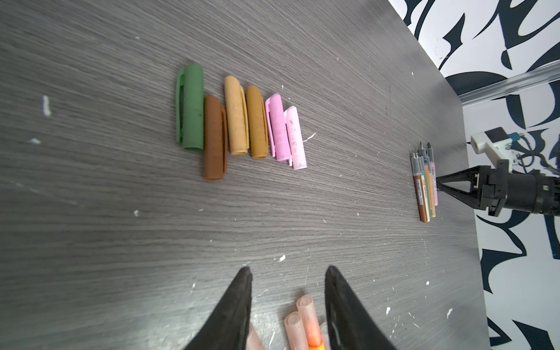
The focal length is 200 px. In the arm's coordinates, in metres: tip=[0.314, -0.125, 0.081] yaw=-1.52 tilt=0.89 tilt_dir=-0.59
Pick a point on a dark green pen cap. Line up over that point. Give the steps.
Dark green pen cap: pixel (189, 91)
Where the gripper would land: (230, 255)
Error right in the picture ≈ -0.041 m
Error up in the picture ≈ 0.108 m
Picture right, in the arm's axes = (cos(yaw), sin(yaw)) = (cos(-1.52), sin(-1.52)) = (0.051, -0.999)
Picture up, in the arm's axes = (-sin(yaw), cos(yaw)) = (0.999, 0.051)
Move = error right × picture right + error up × picture up = -0.041 × (0.051, -0.999) + 0.108 × (0.999, 0.051) = (0.106, 0.046) m
New position = tip + move = (0.314, -0.125) + (0.106, 0.046) = (0.420, -0.079) m
Length of the move = √(0.106² + 0.046²) = 0.116 m
Already lined up (within 0.02 m)? 0.116 ≥ 0.02, so no
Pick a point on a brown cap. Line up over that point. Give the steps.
Brown cap: pixel (214, 111)
Where the gripper would land: (230, 255)
Error right in the picture ≈ -0.022 m
Error up in the picture ≈ 0.099 m
Picture right, in the arm's axes = (cos(yaw), sin(yaw)) = (cos(-1.52), sin(-1.52)) = (0.051, -0.999)
Picture up, in the arm's axes = (-sin(yaw), cos(yaw)) = (0.999, 0.051)
Move = error right × picture right + error up × picture up = -0.022 × (0.051, -0.999) + 0.099 × (0.999, 0.051) = (0.098, 0.027) m
New position = tip + move = (0.314, -0.125) + (0.098, 0.027) = (0.412, -0.098) m
Length of the move = √(0.098² + 0.027²) = 0.102 m
Already lined up (within 0.02 m)? 0.102 ≥ 0.02, so no
